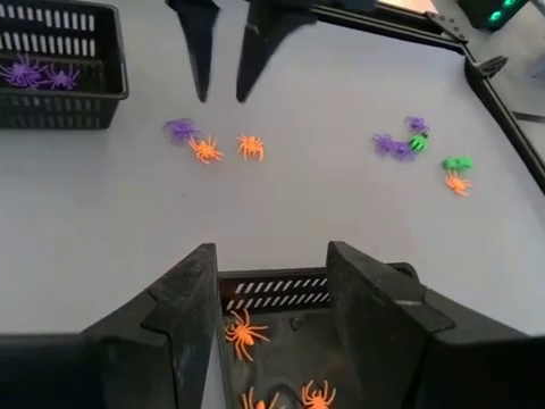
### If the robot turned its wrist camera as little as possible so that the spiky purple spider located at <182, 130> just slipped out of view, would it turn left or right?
right

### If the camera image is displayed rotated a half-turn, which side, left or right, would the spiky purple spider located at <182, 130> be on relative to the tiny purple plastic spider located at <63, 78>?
left

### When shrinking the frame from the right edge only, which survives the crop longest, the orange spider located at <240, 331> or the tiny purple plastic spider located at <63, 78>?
the tiny purple plastic spider

